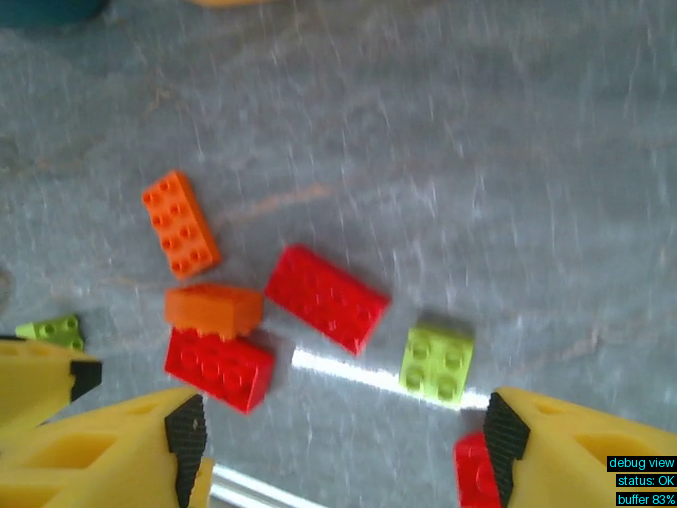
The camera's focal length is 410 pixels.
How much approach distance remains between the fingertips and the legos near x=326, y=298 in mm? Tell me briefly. About 117 mm, forward only.
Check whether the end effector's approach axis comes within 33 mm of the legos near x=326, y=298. no
